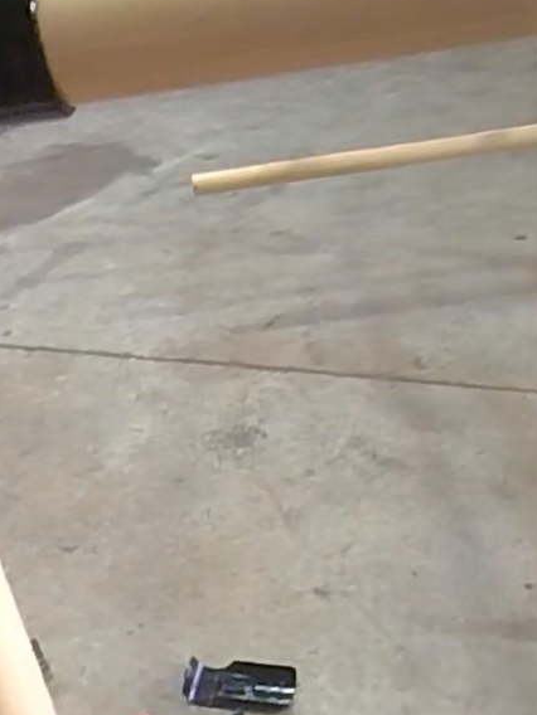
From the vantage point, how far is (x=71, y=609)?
68.2cm

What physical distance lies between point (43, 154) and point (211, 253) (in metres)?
1.00

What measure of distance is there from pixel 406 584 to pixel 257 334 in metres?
0.49

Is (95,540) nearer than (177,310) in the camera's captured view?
Yes

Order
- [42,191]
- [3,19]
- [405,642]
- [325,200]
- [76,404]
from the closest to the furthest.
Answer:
1. [3,19]
2. [405,642]
3. [76,404]
4. [325,200]
5. [42,191]

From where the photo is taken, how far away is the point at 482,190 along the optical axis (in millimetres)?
1599

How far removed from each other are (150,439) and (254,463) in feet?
0.43

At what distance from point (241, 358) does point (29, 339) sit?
0.33m

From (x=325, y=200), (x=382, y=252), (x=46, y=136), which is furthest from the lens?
(x=46, y=136)

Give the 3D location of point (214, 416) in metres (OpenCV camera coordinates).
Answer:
(-0.063, 0.068, 0.916)

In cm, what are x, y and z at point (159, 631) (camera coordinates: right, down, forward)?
(-9.1, 22.7, 65.2)

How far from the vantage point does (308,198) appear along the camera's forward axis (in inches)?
62.51

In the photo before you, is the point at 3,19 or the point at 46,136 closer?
the point at 3,19

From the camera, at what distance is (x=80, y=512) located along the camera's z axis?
784mm

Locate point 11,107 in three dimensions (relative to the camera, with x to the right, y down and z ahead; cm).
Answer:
(-5.1, -5.0, 15.1)

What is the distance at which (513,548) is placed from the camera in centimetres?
71.2

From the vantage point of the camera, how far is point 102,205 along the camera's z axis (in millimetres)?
1644

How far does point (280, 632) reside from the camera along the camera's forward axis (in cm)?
64.1

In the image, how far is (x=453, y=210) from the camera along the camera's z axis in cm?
148.8

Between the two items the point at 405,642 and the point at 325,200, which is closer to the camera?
the point at 405,642

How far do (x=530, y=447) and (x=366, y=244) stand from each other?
593 mm

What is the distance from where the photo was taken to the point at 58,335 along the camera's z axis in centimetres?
112.3

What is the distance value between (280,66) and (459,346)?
2.966 ft
